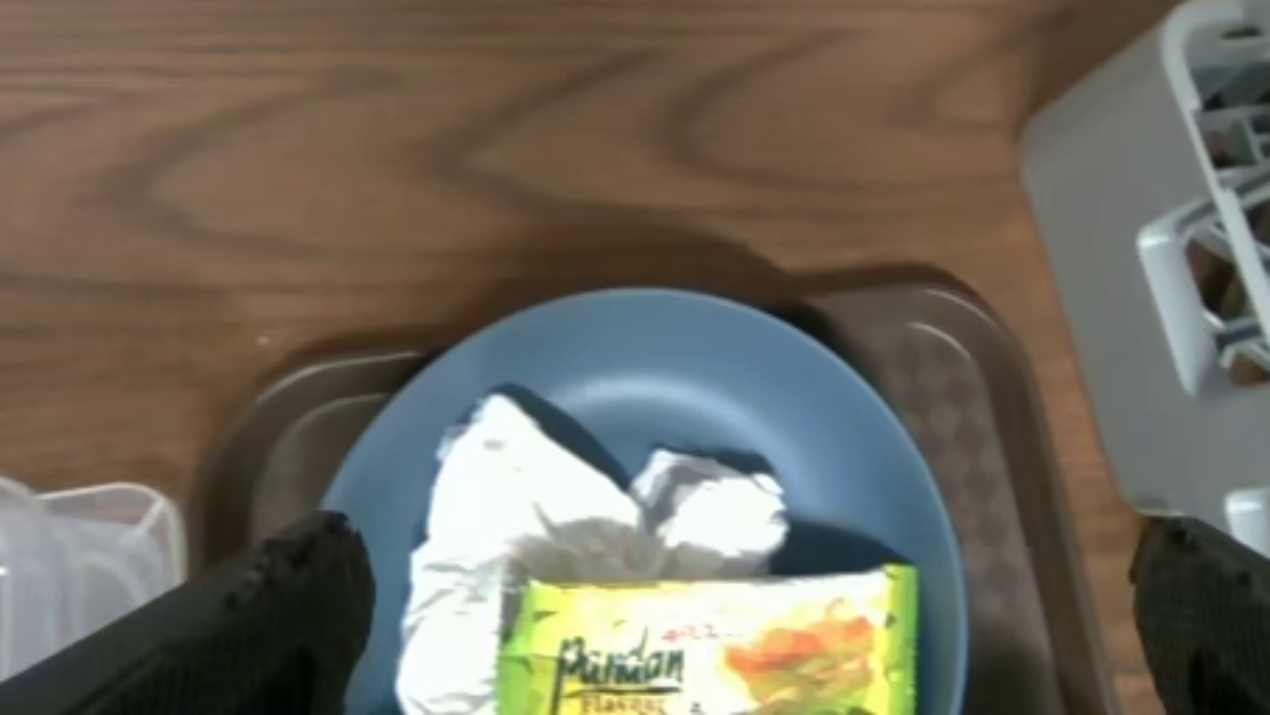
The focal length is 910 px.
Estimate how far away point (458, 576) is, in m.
0.285
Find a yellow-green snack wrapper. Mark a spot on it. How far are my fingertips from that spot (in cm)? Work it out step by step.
Where the fingertips would meet: pixel (742, 568), depth ≈ 9.5 cm
Yellow-green snack wrapper: pixel (674, 663), depth ≈ 29.1 cm
Ahead = object depth - fingertip depth = 29.1 - 9.5 = 19.6 cm
Right of the fingertips ≈ -2.4 cm
Down from the fingertips ≈ 10.0 cm
Total distance = sqrt(ahead^2 + right^2 + down^2) = sqrt(19.6^2 + (-2.4)^2 + 10.0^2) = 22.1 cm
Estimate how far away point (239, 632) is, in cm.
7.3
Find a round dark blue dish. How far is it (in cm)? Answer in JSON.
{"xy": [643, 368], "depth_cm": 32.0}
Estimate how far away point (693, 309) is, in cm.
30.4
